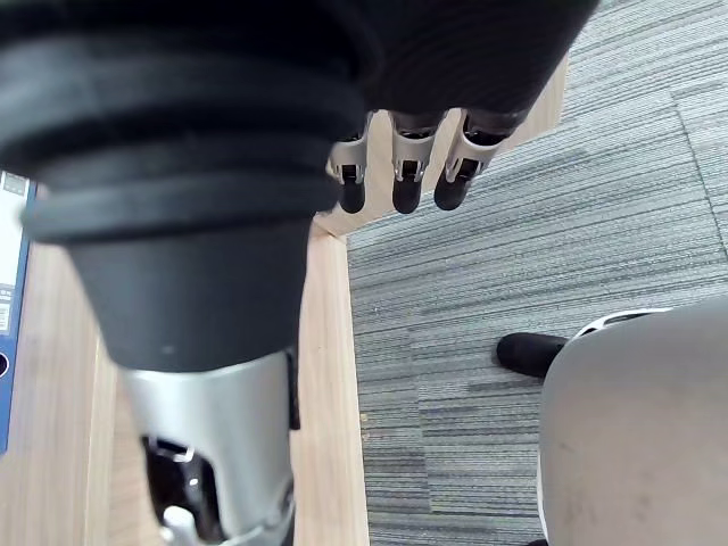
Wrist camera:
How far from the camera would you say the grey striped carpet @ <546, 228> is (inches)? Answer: 23.7 inches
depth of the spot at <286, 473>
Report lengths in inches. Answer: 2.7 inches
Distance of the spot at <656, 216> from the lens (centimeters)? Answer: 53.4 centimeters
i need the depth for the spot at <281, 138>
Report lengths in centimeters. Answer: 5.2 centimeters
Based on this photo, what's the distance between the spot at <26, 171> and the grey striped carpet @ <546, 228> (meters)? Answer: 0.679 meters
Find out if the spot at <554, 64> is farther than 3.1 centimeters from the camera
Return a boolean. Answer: True
